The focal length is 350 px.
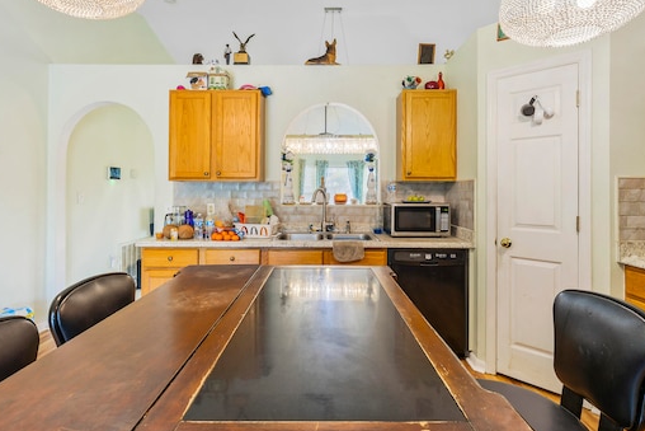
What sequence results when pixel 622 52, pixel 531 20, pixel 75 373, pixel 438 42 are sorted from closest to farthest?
pixel 75 373, pixel 531 20, pixel 622 52, pixel 438 42

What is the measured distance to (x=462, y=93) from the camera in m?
3.13

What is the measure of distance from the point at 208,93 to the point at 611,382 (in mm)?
3263

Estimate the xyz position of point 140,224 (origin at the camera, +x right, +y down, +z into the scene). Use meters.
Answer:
(-2.63, 0.12, 4.93)

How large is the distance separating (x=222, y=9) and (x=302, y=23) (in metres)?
0.93

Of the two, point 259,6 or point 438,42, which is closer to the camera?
point 259,6

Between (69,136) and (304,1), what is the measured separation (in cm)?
285

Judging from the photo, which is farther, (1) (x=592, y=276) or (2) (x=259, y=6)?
(2) (x=259, y=6)

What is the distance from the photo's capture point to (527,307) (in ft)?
8.81

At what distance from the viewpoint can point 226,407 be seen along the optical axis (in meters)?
0.69

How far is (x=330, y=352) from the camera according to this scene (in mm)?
944

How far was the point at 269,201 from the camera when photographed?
358cm

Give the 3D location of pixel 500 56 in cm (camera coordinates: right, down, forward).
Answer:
(137, -123, 272)

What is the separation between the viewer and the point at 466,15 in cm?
391

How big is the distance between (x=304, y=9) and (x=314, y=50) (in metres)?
0.92

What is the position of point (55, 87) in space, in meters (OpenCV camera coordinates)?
(-2.69, -1.29, 3.36)

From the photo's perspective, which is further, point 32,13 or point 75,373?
point 32,13

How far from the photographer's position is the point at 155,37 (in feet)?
15.6

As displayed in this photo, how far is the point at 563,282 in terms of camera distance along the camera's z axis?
2.53m

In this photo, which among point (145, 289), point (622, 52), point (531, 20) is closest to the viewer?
point (531, 20)

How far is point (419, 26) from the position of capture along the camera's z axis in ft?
13.6

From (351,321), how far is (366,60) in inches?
180

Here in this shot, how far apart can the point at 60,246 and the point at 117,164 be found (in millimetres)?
1334
